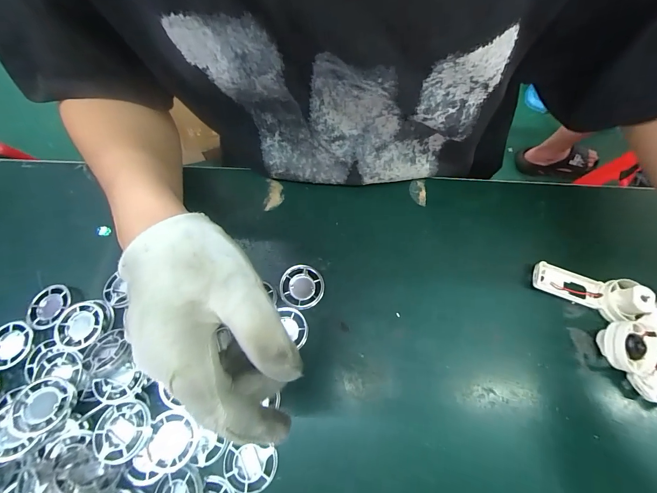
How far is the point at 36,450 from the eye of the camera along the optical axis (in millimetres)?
236

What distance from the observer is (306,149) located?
0.301 meters

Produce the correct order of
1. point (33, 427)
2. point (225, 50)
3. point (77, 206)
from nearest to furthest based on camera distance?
point (225, 50)
point (33, 427)
point (77, 206)

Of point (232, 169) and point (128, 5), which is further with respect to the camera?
point (232, 169)

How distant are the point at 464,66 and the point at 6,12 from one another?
327 millimetres

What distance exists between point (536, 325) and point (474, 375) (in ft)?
0.242

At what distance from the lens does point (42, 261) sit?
311 millimetres

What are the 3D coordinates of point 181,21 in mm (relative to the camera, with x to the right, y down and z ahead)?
(-92, -140, 196)

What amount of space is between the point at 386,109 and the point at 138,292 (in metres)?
0.224

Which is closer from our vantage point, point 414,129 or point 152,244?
point 152,244

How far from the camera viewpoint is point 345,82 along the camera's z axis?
239mm

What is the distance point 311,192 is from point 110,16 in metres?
0.199

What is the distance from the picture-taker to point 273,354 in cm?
16.3

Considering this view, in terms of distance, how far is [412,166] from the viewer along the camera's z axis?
0.311m

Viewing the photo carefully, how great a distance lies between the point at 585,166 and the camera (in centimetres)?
116.6

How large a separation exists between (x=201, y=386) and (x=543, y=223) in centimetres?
33.6

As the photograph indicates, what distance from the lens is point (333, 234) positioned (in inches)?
12.21

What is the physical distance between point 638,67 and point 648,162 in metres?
0.092

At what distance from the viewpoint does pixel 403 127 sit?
0.919 feet

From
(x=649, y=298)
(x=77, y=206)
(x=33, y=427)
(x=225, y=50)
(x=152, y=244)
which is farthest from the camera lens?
(x=77, y=206)

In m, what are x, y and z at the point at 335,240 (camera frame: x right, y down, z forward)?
(0.007, -0.006, 0.308)

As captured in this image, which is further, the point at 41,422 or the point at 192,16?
the point at 41,422

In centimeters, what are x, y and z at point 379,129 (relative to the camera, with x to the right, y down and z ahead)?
(4.5, -10.3, 27.9)
